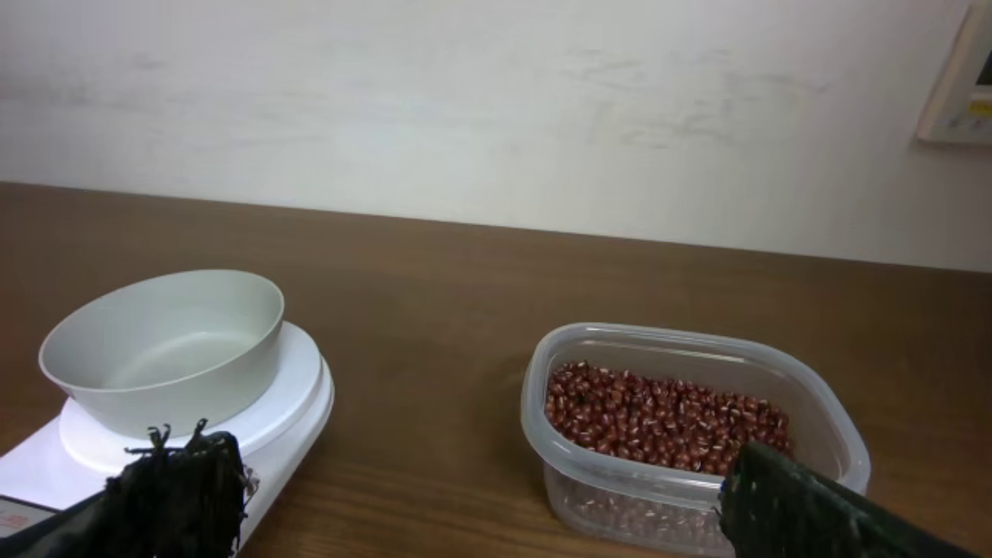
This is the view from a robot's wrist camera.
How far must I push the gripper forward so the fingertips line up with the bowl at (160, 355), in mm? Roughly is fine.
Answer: ~201 mm.
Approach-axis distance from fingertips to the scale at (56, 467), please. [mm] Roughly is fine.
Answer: ~129 mm.
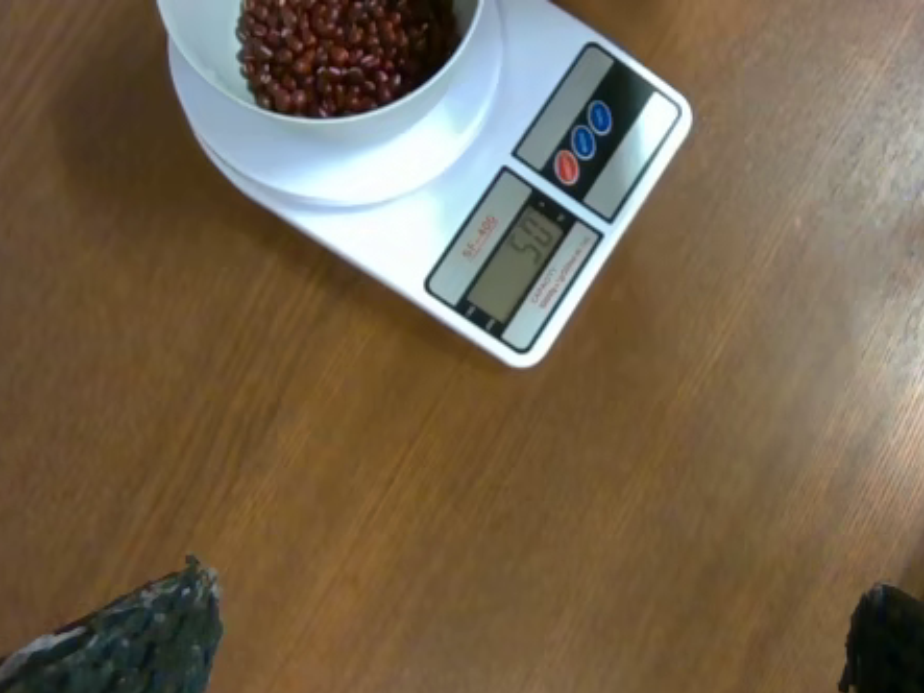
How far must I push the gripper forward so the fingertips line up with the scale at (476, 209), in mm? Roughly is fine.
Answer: ~236 mm.
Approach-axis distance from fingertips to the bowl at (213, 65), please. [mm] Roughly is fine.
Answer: ~214 mm.
